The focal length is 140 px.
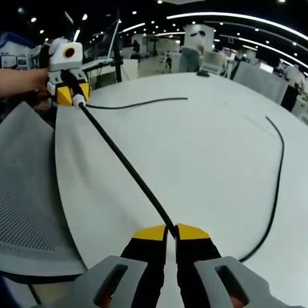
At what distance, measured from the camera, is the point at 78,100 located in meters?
0.175

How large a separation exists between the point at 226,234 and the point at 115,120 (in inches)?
14.50

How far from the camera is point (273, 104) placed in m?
0.574

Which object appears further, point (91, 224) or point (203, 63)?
point (203, 63)

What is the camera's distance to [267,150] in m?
0.269

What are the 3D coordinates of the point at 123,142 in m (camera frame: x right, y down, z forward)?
(-0.068, -0.027, 0.297)

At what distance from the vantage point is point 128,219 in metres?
0.176

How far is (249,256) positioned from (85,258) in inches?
9.14

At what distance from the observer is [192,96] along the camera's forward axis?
0.493 meters

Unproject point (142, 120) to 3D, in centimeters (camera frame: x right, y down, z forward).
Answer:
(-3.3, -9.1, 36.0)

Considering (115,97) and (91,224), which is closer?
(91,224)

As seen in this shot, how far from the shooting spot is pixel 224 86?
26.26 inches

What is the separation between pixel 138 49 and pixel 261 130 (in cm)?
599.0

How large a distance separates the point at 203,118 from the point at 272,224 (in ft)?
1.063

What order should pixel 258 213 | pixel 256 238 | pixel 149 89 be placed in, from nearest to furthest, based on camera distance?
pixel 256 238 → pixel 258 213 → pixel 149 89

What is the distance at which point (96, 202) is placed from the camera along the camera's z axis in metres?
0.195

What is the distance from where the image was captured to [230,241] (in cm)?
13.9
